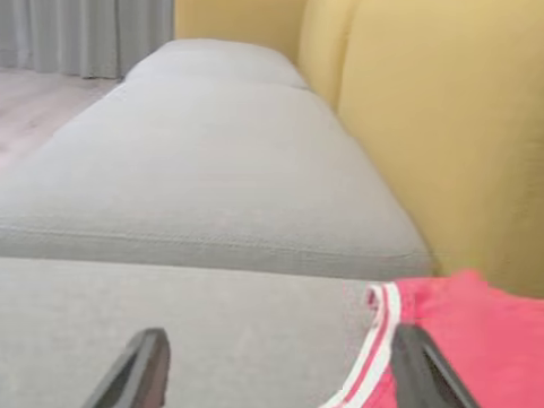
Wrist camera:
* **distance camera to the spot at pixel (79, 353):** 30.6 centimeters.
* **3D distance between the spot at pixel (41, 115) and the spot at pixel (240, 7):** 100.3 centimeters.
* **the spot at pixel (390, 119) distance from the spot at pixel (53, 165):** 59.0 centimeters.
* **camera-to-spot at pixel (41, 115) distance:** 250.1 centimeters.
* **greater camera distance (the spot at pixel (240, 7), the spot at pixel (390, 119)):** The spot at pixel (240, 7).
